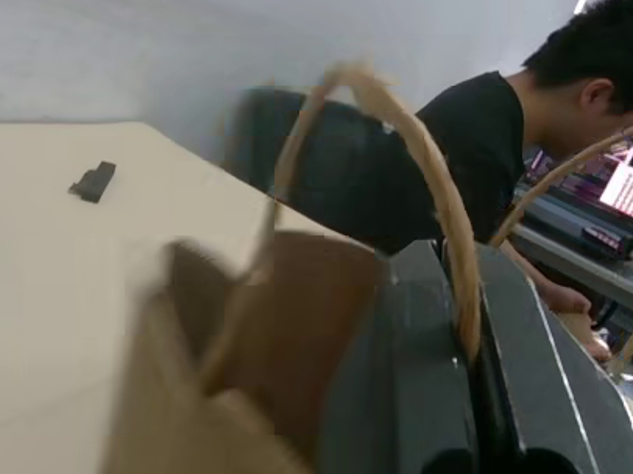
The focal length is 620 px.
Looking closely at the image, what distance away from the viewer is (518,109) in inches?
35.68

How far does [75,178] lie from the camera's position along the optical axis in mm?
599

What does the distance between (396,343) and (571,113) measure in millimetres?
937

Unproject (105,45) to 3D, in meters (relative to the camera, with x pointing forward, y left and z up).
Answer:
(0.772, 0.260, 0.237)

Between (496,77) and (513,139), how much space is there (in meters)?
0.108

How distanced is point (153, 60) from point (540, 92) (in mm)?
567

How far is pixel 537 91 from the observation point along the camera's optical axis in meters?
0.911

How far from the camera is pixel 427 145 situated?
0.079m

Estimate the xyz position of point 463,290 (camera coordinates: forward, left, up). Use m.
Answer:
(0.069, -0.017, -0.006)

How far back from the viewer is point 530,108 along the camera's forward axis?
0.916m

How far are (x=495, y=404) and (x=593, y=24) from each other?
0.961 metres

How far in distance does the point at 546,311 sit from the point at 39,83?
762 mm

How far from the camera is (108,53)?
782mm

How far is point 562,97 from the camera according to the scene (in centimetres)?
89.5

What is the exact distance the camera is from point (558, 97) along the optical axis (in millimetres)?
897

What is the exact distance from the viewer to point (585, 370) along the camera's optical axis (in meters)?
0.064

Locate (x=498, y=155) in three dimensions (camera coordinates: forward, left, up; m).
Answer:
(0.885, -0.269, 0.121)
